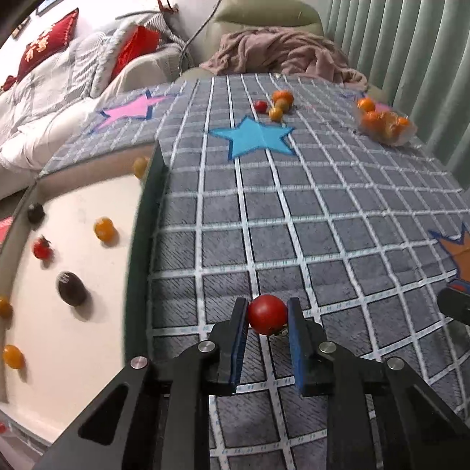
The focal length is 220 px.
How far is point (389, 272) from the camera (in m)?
0.174
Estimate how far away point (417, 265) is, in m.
0.181
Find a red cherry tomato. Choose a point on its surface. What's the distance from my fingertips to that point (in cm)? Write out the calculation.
Where the fingertips would meet: at (267, 305), depth: about 13.1 cm
Red cherry tomato: at (268, 313), depth: about 11.0 cm
Forward = object depth - fingertip depth = 11.0 - 13.1 = -2.1 cm
Right of the fingertips: about 0.0 cm
Down from the fingertips: about -0.1 cm
Distance = sqrt(forward^2 + right^2 + down^2) = sqrt((-2.1)^2 + 0.0^2 + (-0.1)^2) = 2.1 cm
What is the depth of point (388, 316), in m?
0.151
